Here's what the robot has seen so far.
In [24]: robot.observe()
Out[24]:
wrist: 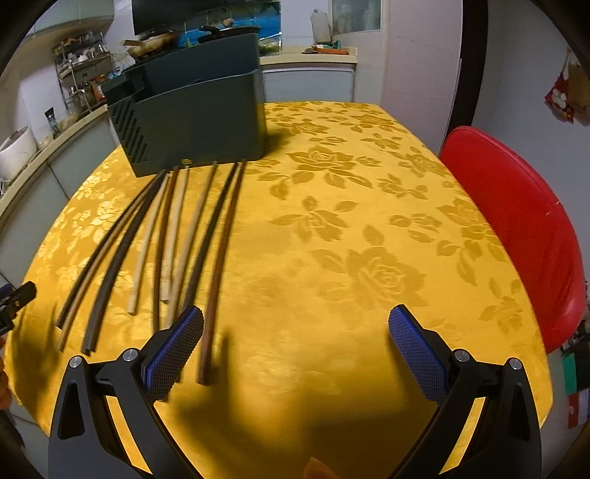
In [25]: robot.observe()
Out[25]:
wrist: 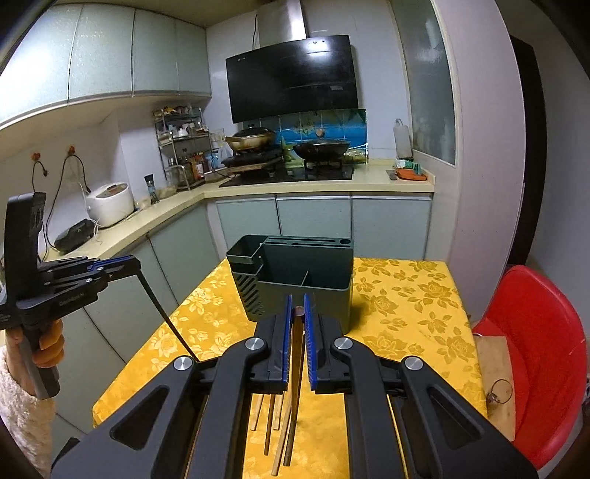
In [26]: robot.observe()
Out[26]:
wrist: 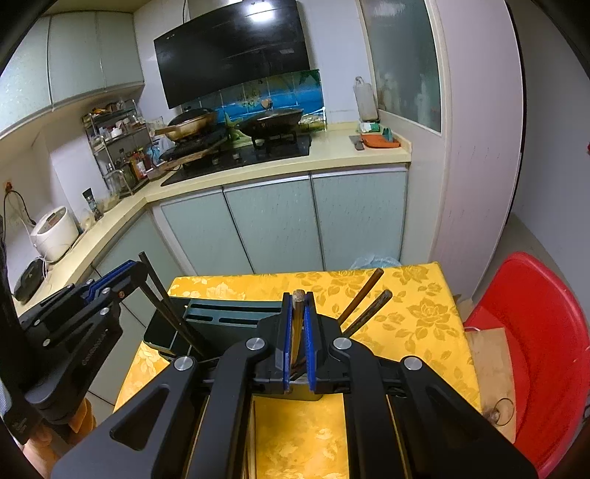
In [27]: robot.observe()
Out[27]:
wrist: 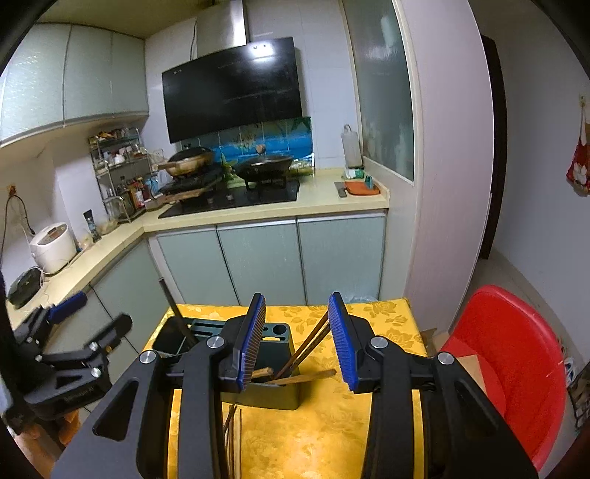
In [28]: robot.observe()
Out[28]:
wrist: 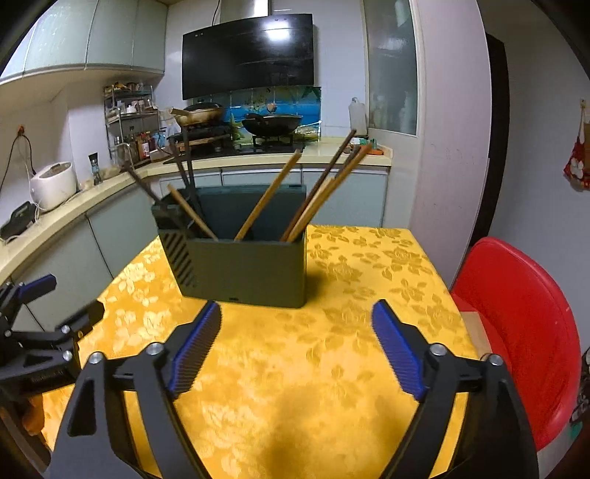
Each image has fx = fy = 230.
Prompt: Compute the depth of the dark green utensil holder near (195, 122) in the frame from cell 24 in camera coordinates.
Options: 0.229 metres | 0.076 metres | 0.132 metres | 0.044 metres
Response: 0.229 metres

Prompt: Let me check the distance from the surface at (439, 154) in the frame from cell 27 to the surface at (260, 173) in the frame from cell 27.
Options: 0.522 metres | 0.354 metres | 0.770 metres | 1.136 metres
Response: 0.770 metres

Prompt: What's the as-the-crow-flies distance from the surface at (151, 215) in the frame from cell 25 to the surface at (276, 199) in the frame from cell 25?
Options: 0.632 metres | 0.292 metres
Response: 0.632 metres

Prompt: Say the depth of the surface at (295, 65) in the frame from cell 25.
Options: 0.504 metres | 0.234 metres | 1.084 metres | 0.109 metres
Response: 1.084 metres

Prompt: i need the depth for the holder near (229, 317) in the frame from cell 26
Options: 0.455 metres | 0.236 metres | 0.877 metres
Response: 0.236 metres

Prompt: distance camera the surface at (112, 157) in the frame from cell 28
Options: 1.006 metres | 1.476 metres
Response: 1.006 metres

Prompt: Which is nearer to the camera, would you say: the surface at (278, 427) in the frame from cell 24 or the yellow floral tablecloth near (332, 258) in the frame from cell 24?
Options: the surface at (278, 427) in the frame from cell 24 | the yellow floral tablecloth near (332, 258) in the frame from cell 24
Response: the surface at (278, 427) in the frame from cell 24

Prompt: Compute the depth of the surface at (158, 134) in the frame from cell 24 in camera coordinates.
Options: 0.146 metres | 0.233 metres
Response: 0.233 metres

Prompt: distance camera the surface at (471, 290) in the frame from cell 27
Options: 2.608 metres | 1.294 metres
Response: 1.294 metres

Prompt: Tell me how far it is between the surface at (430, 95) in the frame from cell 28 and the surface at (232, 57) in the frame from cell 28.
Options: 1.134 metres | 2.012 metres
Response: 1.134 metres

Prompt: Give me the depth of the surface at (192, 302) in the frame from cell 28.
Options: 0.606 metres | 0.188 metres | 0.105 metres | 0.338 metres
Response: 0.338 metres

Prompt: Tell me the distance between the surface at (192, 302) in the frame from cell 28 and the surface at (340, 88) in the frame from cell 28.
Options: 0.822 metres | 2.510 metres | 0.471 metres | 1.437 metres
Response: 1.437 metres

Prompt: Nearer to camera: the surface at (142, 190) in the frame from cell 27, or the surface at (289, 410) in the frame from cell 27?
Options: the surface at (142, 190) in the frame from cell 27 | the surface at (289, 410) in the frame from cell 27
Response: the surface at (289, 410) in the frame from cell 27

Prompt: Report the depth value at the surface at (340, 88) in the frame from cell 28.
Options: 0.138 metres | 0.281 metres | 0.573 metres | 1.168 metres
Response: 1.168 metres

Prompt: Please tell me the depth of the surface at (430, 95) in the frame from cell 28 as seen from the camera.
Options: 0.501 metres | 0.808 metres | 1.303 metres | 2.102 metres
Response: 0.501 metres

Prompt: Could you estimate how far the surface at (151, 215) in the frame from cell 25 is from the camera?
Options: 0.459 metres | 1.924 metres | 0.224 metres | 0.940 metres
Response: 0.940 metres

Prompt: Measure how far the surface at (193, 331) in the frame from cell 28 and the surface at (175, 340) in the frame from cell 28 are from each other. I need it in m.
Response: 0.009 metres.

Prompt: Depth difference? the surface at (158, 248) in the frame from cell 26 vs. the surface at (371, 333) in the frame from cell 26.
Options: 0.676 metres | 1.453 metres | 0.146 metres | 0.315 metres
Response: 0.676 metres

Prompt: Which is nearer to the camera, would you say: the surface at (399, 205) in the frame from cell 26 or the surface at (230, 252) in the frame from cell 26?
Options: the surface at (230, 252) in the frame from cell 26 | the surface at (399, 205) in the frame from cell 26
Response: the surface at (399, 205) in the frame from cell 26

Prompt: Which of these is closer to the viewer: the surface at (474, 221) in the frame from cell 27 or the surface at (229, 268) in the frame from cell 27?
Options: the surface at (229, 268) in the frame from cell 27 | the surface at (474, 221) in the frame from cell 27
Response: the surface at (474, 221) in the frame from cell 27

